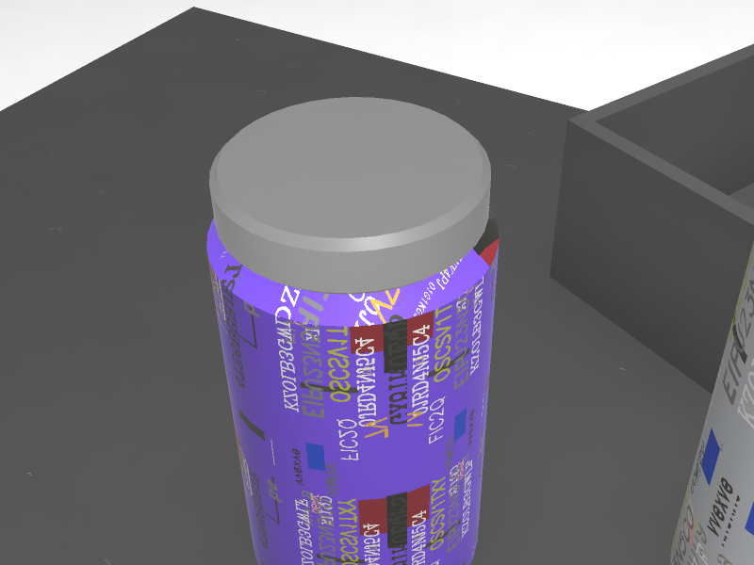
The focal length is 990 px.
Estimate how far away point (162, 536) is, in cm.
31.9
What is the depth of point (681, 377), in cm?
37.1
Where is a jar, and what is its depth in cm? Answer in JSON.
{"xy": [356, 329], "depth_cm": 21.5}
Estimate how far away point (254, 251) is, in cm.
21.4
